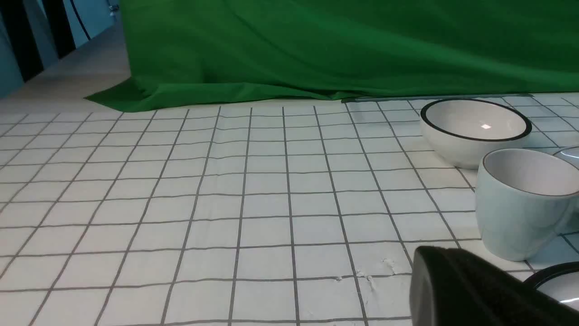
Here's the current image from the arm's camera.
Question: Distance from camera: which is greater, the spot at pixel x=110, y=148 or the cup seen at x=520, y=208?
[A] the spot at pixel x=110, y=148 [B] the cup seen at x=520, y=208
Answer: A

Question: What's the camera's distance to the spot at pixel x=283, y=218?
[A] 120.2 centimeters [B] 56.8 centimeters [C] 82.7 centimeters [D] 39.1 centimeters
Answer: D

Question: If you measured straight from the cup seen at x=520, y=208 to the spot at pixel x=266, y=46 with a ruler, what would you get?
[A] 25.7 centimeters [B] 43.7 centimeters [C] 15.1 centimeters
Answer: B

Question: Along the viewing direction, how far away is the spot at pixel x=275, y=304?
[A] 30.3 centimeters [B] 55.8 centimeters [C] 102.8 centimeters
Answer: A

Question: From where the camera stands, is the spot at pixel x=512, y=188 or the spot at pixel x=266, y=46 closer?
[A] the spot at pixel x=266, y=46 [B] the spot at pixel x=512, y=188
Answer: B

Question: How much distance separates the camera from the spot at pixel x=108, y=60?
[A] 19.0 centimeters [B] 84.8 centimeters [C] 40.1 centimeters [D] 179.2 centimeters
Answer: B

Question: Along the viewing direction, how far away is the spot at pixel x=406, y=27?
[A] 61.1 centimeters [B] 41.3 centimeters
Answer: A

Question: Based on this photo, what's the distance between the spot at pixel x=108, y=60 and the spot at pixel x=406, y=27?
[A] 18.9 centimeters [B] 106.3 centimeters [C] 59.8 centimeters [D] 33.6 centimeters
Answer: C

